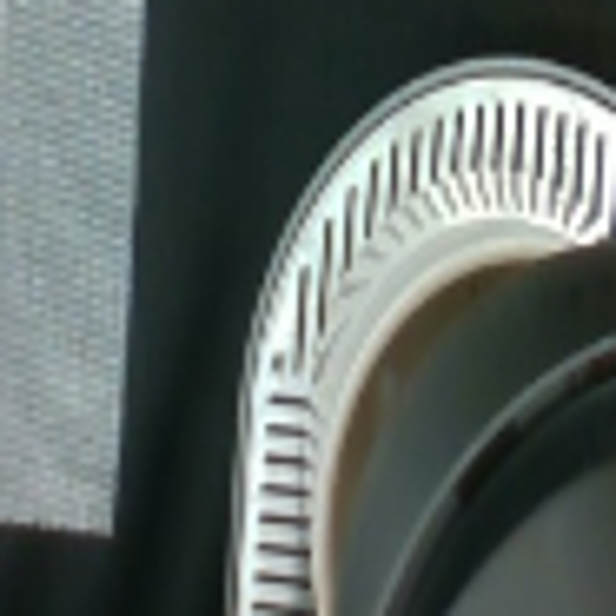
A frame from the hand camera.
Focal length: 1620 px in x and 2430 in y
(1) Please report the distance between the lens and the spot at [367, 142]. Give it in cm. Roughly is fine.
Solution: roughly 45cm
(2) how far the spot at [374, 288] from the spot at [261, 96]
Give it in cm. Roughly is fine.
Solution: roughly 7cm
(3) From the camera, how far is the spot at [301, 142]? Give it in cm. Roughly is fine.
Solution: roughly 48cm
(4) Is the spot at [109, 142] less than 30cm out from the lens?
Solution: no
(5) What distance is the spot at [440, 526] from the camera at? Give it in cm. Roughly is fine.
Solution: roughly 21cm
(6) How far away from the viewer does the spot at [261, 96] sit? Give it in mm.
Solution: roughly 476mm
